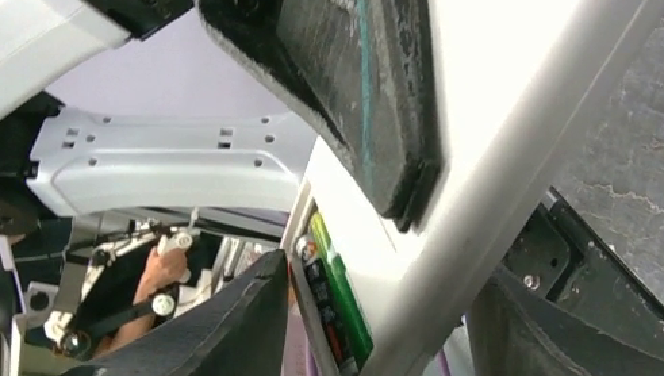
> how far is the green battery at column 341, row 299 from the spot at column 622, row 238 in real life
~265 millimeters
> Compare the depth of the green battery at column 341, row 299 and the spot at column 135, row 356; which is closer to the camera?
Going with the spot at column 135, row 356.
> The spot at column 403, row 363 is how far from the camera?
The camera is 107 millimeters from the spot at column 403, row 363.
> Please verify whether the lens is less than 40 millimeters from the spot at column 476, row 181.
No
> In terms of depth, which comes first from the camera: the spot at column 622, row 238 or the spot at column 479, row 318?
Should be the spot at column 479, row 318.
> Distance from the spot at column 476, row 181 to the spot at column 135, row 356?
They're about 54 millimeters apart.
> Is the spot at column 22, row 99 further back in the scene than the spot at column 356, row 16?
Yes
